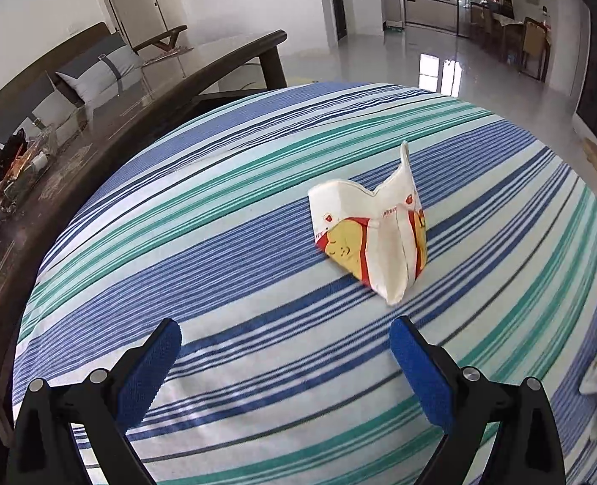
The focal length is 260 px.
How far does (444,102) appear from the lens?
0.250m

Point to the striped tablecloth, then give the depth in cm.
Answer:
(244, 229), 16.4 cm

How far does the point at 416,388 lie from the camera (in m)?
0.080

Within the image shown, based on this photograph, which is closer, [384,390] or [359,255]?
[384,390]

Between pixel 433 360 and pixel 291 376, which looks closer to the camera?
pixel 433 360

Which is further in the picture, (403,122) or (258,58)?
(258,58)

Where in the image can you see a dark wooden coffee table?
[75, 137]

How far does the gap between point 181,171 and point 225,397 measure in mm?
196

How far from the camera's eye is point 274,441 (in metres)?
0.090

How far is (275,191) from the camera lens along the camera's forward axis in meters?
0.181

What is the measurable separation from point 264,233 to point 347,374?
0.312 ft

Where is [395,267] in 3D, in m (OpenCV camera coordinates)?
(0.045, 0.011, 0.114)

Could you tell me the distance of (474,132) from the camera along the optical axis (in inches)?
8.13

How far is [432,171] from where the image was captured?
6.88 inches

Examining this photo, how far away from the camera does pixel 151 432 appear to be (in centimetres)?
9.2

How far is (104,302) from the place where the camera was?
14.4cm

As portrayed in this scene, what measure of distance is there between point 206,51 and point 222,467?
75.7cm

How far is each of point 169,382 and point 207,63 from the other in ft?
1.721

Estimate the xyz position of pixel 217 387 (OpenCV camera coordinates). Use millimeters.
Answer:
(-39, 70, 107)
